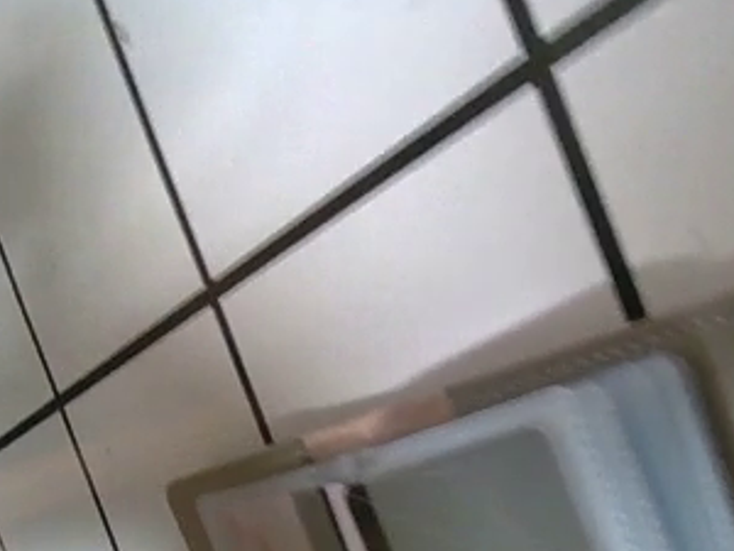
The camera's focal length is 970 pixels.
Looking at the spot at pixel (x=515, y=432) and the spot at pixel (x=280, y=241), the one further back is the spot at pixel (x=280, y=241).
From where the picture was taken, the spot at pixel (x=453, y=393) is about fifteen centimetres away.
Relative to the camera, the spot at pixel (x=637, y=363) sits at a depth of twelve centimetres.
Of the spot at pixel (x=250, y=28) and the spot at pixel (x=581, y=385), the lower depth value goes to the spot at pixel (x=581, y=385).
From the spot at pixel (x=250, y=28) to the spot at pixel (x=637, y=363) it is ten centimetres.
